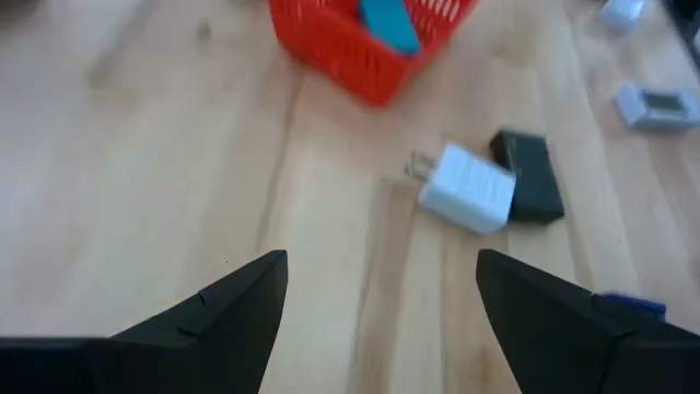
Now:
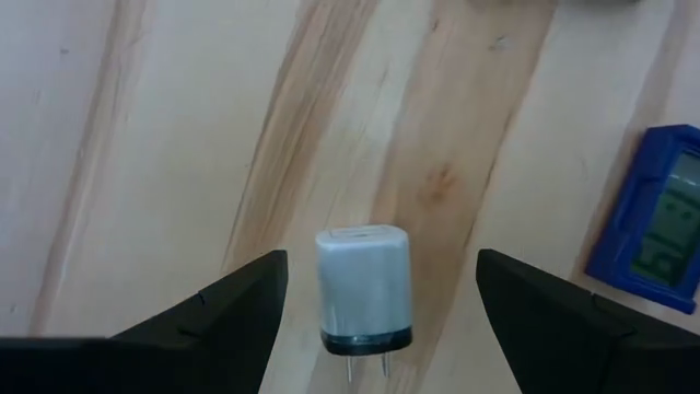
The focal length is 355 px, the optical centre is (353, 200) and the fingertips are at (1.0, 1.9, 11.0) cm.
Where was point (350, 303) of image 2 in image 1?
out of view
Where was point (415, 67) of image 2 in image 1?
[441, 288]
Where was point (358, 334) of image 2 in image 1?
out of view
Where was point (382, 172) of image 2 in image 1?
[442, 364]
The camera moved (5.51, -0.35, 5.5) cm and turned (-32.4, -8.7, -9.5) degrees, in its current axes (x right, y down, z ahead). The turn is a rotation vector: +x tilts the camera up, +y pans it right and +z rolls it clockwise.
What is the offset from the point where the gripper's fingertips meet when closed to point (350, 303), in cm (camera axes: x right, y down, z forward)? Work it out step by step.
In image 1: out of view, so can't triangulate
Estimated depth ≈ 10.0 cm
Right of the camera = (x - centre x) * depth / focal length = (350 - 353) * 10.0 / 355 = -0.1 cm
Down from the camera = (y - centre y) * depth / focal length = (303 - 200) * 10.0 / 355 = 2.9 cm
Offset = (right, down, depth) - fingertips = (-0.1, 2.9, 10.0) - (1.0, 1.9, 11.0) = (-1.1, 1.0, -1.0) cm
Would the fingertips close on that exact spot? yes
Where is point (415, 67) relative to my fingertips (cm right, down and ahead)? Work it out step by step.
In image 1: (441, 288)
Lens distortion: small
Corrected for the turn = (441, 288) rotated by (32.4, 8.7, 9.5) degrees = (504, 101)
Parallax in x = 504 - 415 = 89 px
Pixels from centre = 504 - 353 = 151 px
Depth = (focal length * move right - pixels from centre * move ahead) / parallax = (355 * 5.51 - 151 * 5.5) / 89 = (1956.05 - 830.5) / 89 = 1125.55 / 89 = 12.6 cm
Right of the camera = (x - centre x) * depth / focal length = (415 - 353) * 12.6 / 355 = 2.2 cm
Down from the camera = (y - centre y) * depth / focal length = (67 - 200) * 12.6 / 355 = -4.7 cm
Offset = (right, down, depth) - fingertips = (2.2, -4.7, 12.6) - (1.0, 1.9, 11.0) = (1.2, -6.6, 1.6) cm
Would the fingertips close on that exact spot? no
